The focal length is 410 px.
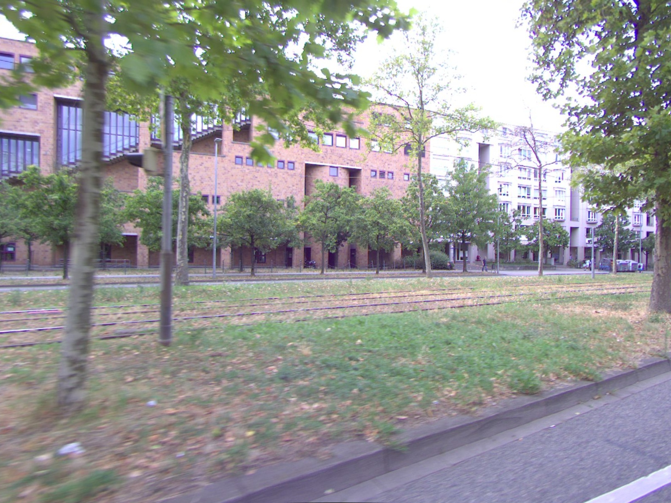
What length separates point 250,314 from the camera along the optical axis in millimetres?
8878

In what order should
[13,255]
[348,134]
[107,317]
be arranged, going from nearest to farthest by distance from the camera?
1. [348,134]
2. [107,317]
3. [13,255]

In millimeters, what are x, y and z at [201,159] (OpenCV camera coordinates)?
(-14537, -9631, 44998)

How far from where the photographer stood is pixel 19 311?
9303mm

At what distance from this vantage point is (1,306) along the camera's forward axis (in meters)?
9.85

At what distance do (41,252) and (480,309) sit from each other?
143 ft

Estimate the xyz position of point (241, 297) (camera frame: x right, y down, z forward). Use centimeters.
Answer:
(-274, 131, 1211)

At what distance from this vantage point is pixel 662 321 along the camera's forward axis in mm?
7566

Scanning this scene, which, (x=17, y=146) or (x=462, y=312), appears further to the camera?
(x=17, y=146)

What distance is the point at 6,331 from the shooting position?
686 centimetres

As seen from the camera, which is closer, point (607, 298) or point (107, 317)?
point (107, 317)

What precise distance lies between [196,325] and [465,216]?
3739cm

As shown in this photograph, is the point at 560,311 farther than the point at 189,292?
No

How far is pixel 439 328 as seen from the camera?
6924 millimetres

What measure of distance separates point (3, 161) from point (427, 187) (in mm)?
41690

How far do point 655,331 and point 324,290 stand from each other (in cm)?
986

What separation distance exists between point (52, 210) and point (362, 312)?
21.4 meters

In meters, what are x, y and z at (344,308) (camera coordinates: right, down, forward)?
(0.23, 1.35, 10.17)

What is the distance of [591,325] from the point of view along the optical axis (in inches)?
271

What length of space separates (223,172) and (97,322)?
132ft

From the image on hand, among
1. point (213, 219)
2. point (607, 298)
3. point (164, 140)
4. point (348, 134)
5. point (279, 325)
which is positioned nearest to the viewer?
point (348, 134)

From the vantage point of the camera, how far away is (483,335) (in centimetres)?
614

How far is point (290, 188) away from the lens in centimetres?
4865
